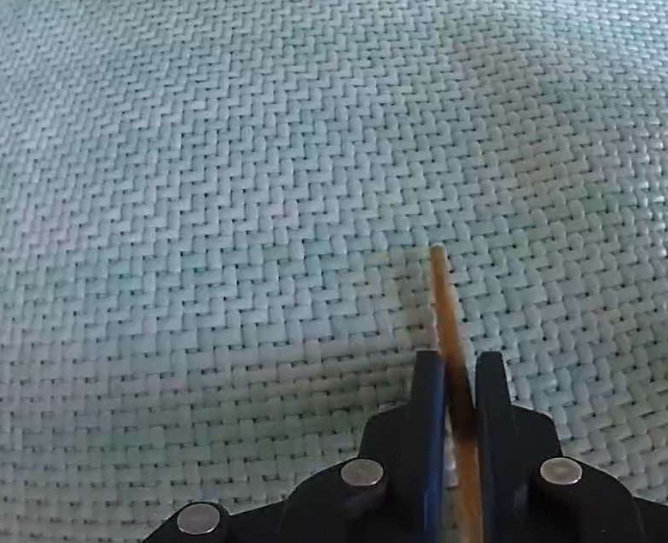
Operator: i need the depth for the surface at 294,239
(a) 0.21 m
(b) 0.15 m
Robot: (b)
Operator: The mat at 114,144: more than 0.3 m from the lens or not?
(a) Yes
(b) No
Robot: (b)
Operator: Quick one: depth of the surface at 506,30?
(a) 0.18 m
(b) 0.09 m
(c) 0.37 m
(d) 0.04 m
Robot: (a)
